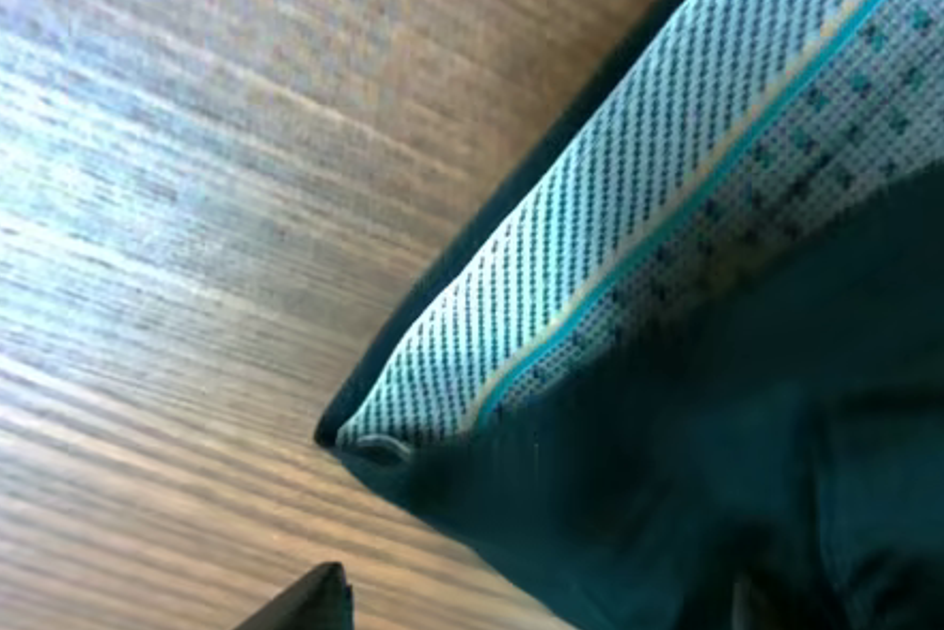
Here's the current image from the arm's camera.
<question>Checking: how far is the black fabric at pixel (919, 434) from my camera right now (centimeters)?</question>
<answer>13.7</answer>
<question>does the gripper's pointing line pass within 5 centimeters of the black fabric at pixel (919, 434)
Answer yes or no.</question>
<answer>No</answer>
